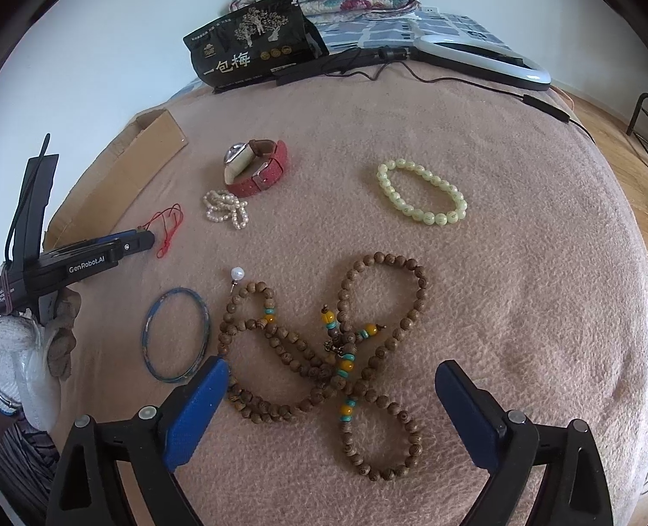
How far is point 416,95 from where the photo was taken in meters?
0.248

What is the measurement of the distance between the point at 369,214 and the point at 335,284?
0.054 m

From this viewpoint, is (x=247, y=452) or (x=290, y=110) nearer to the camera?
(x=247, y=452)

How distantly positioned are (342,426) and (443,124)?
25.7 cm

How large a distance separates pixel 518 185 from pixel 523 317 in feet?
0.352

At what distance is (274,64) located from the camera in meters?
0.337

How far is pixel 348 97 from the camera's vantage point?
0.270 m

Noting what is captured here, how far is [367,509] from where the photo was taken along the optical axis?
0.087 metres

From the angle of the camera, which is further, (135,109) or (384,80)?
(135,109)

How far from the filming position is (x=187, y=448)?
0.064m

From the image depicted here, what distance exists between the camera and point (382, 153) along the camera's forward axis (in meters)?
0.201

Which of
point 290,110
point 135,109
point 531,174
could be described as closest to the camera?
point 531,174

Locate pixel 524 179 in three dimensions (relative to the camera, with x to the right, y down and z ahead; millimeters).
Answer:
(158, -70, 158)

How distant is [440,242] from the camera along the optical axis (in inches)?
5.88

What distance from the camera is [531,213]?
0.471 ft

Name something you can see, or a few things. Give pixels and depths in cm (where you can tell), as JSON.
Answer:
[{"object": "pearl earring", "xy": [237, 274], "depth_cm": 16.6}, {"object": "pale green bead bracelet", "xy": [421, 191]}, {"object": "blue bangle", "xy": [177, 333]}, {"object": "long wooden bead necklace", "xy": [330, 345]}, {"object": "black cable", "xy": [546, 107]}, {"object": "pearl bracelet", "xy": [226, 209]}]

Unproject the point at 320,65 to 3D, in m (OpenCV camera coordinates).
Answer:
(-0.006, -0.297, 0.315)

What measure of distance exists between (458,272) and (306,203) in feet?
0.373
